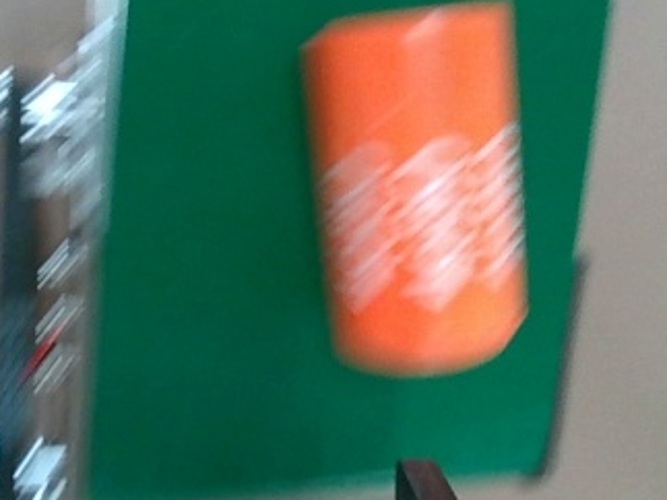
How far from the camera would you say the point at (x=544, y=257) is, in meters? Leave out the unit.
0.252
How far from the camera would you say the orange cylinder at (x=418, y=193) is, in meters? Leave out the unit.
0.204
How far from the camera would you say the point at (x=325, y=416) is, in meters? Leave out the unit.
0.238
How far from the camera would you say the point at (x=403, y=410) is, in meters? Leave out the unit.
0.248
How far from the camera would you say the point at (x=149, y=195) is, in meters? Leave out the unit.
0.198
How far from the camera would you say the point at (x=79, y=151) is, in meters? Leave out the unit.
0.193
